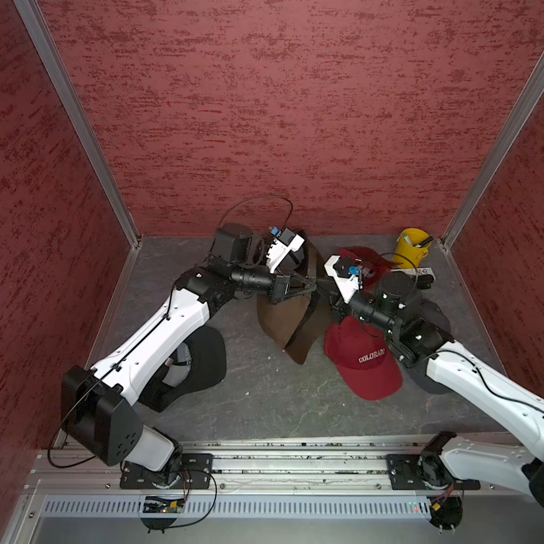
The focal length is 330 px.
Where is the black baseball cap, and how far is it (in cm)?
(198, 362), 90.1 cm
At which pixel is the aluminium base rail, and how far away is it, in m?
(346, 473), 0.767 m
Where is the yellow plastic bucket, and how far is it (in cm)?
(412, 244), 110.8 cm
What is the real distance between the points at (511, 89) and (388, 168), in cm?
35.1
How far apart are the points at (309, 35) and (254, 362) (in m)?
0.832
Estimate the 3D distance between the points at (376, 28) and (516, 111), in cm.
45.6
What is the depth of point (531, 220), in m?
0.873
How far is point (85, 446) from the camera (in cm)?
44.4
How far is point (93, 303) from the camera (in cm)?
101.9
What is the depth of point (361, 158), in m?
1.001
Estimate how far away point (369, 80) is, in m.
0.829
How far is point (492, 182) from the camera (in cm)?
103.2
